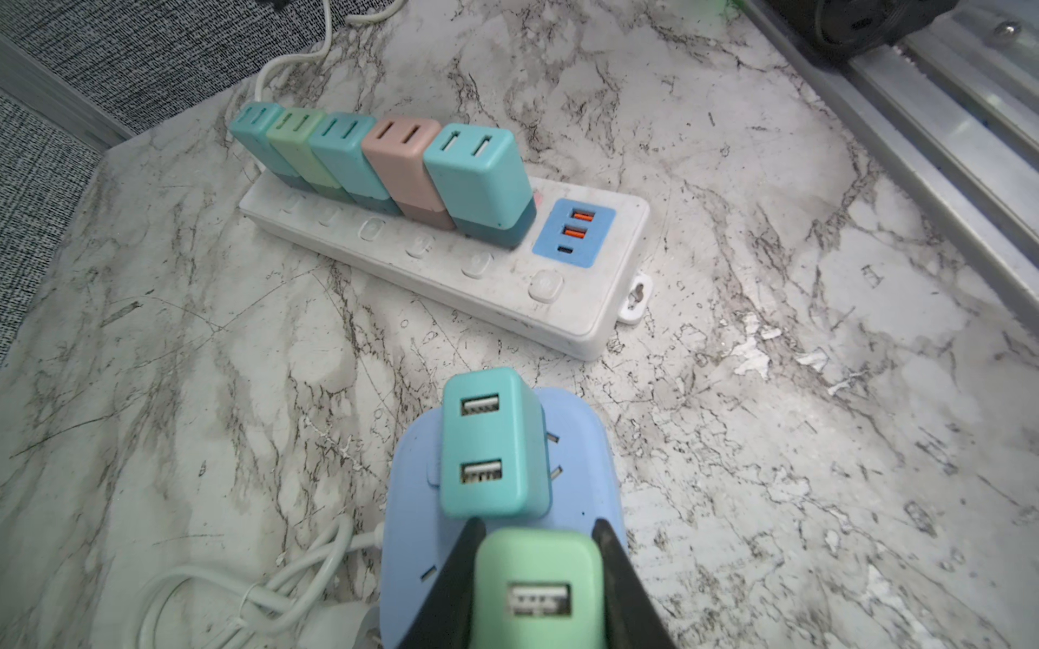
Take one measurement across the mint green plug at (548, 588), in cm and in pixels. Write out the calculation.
Actual size ~ 2.4 cm
Edges: (474, 588), (603, 588)
Apparent size = 603 - 474 = 129 px
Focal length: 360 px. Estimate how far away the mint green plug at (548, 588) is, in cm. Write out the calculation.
Depth = focal length * actual size / apparent size = 360 * 2.4 / 129 = 6.7 cm
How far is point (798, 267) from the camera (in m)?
0.17
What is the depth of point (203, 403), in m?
0.23
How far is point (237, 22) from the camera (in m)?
0.45
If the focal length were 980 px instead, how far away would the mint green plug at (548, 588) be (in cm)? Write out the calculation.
Depth = focal length * actual size / apparent size = 980 * 2.4 / 129 = 18.2 cm
